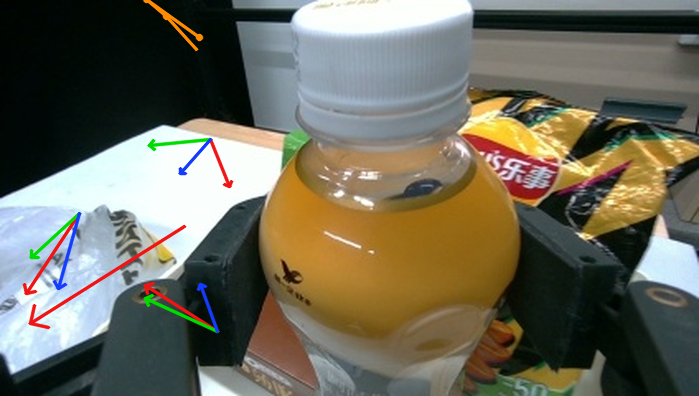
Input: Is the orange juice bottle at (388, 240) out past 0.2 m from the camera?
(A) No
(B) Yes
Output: A
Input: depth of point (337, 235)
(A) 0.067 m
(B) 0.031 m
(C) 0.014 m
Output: A
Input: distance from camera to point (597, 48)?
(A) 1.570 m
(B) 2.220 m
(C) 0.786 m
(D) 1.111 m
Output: D
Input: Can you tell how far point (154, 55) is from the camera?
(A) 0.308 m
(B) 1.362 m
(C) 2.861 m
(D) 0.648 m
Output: B
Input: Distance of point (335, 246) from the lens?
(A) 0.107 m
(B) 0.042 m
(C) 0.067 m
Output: C
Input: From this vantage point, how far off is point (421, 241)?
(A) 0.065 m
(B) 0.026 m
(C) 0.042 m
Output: A
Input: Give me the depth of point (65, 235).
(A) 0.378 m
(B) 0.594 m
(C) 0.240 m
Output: A
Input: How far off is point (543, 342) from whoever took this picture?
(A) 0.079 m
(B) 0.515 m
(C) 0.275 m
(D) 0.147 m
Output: A
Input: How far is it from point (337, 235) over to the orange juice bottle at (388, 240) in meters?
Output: 0.010 m.
